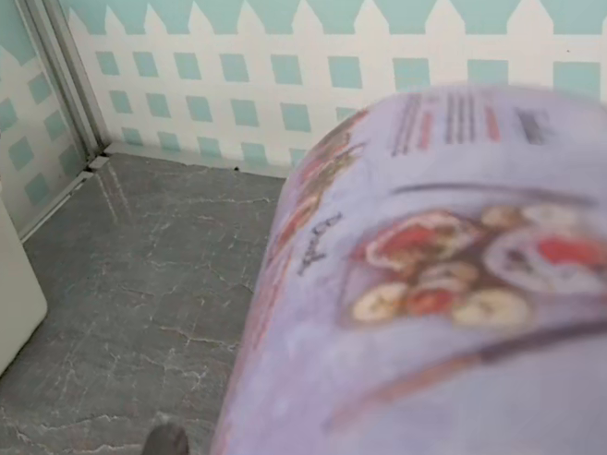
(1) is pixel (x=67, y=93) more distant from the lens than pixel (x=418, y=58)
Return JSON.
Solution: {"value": true}
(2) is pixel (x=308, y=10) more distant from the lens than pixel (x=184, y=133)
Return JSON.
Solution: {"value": false}
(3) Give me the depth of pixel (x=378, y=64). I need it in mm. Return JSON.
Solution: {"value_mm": 547}
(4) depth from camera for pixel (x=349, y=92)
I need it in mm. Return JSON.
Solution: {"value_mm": 577}
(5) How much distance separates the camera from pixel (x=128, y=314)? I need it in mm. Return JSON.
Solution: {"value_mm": 515}
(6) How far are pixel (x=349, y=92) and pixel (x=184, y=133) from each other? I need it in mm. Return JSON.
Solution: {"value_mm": 222}
